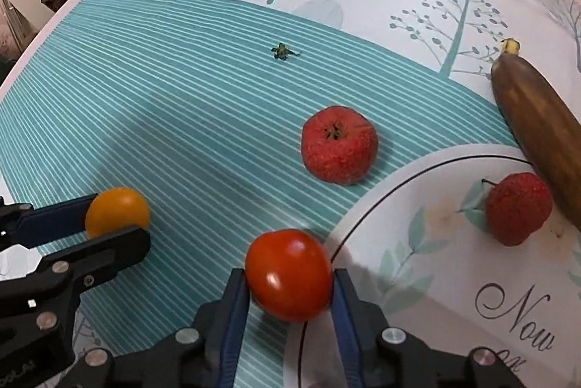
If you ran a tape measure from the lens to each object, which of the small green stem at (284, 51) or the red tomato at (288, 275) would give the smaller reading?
the red tomato
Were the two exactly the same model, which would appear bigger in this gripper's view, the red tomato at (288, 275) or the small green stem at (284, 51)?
the red tomato
